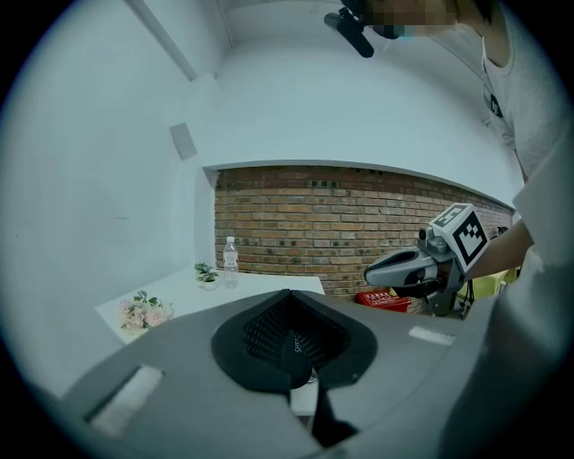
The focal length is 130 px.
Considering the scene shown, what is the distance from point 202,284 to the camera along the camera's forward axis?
488mm

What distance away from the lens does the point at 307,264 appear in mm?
894

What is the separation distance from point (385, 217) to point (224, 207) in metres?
1.16

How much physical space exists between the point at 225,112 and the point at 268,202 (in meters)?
0.73

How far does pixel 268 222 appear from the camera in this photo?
0.90 m

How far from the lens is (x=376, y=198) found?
33.70 inches

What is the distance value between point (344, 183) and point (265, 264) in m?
0.78

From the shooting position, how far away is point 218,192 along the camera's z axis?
2.975 ft

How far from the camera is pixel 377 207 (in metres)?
0.86

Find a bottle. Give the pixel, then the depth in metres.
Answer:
[231,260], 0.527 metres

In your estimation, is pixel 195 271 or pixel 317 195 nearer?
pixel 195 271

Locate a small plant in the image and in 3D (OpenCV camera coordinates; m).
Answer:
[207,272], at (-0.360, 0.204, 0.532)

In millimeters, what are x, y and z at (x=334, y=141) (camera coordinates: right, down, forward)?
(273, -520, 714)

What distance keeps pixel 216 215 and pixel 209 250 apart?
0.839ft

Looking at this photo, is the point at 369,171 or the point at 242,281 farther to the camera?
the point at 369,171

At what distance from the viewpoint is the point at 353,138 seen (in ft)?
2.32

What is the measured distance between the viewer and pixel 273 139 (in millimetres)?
730

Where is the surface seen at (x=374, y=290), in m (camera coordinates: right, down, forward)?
(0.651, 0.478, 0.875)

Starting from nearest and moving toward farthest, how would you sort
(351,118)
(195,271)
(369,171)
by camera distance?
1. (195,271)
2. (351,118)
3. (369,171)
